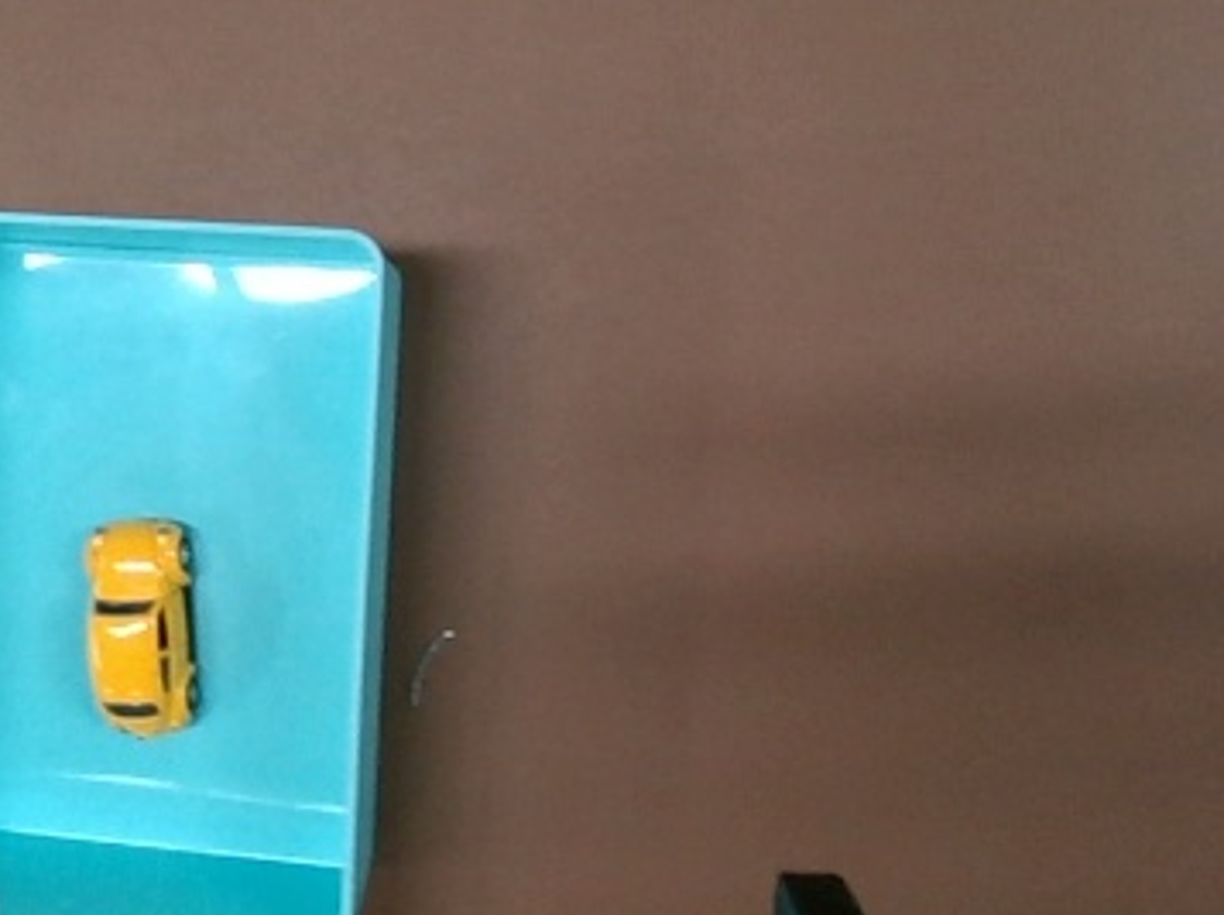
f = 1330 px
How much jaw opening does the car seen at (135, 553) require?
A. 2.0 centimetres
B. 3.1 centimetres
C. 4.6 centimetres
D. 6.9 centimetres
C. 4.6 centimetres
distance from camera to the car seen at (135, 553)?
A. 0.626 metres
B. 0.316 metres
A. 0.626 metres
